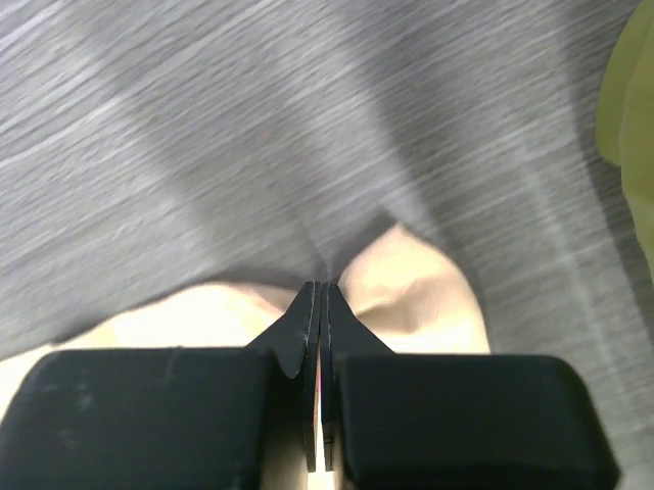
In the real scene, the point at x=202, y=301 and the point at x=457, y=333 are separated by 0.101m, point to point.
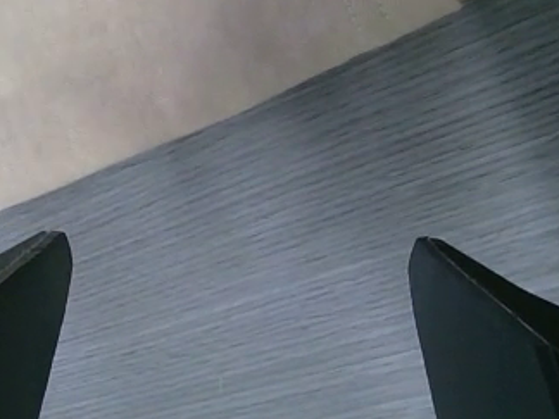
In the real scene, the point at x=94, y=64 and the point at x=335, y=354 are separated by 0.115m, point to point.
